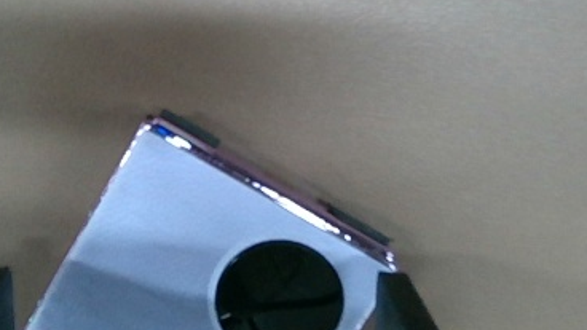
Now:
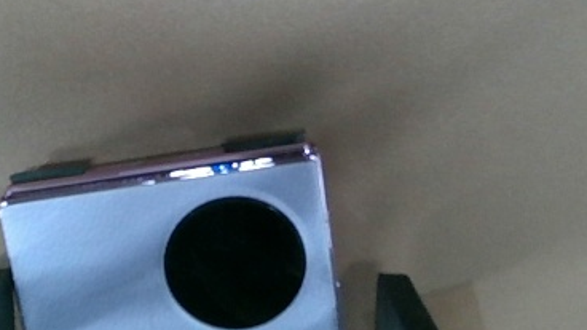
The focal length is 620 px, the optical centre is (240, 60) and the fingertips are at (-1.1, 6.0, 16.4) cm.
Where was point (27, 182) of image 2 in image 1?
[173, 124]
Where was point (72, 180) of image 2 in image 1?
[208, 149]
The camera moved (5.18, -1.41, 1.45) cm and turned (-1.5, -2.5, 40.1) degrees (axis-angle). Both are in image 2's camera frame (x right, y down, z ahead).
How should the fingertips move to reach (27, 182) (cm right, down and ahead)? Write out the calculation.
Match in image 1: (173, 124)
Lens distortion: small
With the camera's turn undone = (173, 124) rotated by (1.5, 2.5, -40.1) degrees = (249, 128)
Shift in x = 249 - 27 = 222 px
Pixels from centre = 249 - 240 = 9 px
Depth = (focal length * move right - pixels from centre * move ahead) / shift = (620 * 5.18 - 9 * 1.45) / 222 = (3211.6 - 13.05) / 222 = 3198.55 / 222 = 14.4 cm
Right of the camera = (x - centre x) * depth / focal length = (27 - 240) * 14.4 / 620 = -4.9 cm
Down from the camera = (y - centre y) * depth / focal length = (182 - 60) * 14.4 / 620 = 2.8 cm
From the fingertips = (right, down, depth) - fingertips = (-4.9, 2.8, 14.4) - (-1.1, 6.0, 16.4) = (-3.8, -3.2, -2.0) cm
Between the fingers? no
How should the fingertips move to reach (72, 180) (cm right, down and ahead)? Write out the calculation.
Match in image 1: (208, 149)
Lens distortion: small
With the camera's turn undone = (208, 149) rotated by (1.5, 2.5, -40.1) degrees = (292, 124)
Shift in x = 292 - 72 = 220 px
Pixels from centre = 292 - 240 = 52 px
Depth = (focal length * move right - pixels from centre * move ahead) / shift = (620 * 5.18 - 52 * 1.45) / 220 = (3211.6 - 75.4) / 220 = 3136.2 / 220 = 14.3 cm
Right of the camera = (x - centre x) * depth / focal length = (72 - 240) * 14.3 / 620 = -3.9 cm
Down from the camera = (y - centre y) * depth / focal length = (180 - 60) * 14.3 / 620 = 2.8 cm
From the fingertips = (right, down, depth) - fingertips = (-3.9, 2.8, 14.3) - (-1.1, 6.0, 16.4) = (-2.8, -3.2, -2.1) cm
Between the fingers? no
